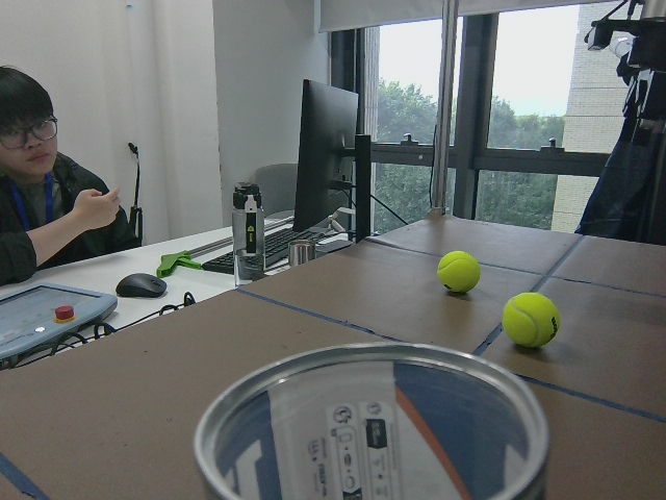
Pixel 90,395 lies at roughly 19.3 in from the camera.
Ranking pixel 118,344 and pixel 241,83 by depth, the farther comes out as pixel 241,83.
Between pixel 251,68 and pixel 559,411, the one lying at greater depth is pixel 251,68.
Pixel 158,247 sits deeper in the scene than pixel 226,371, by 34.1 in.
